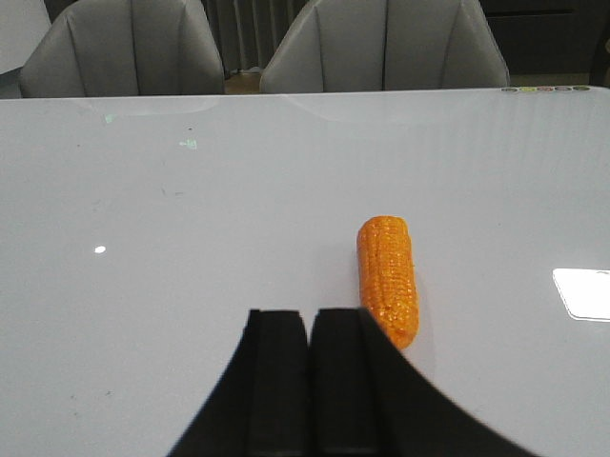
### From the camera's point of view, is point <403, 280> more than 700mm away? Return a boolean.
False

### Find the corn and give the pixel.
<387, 277>

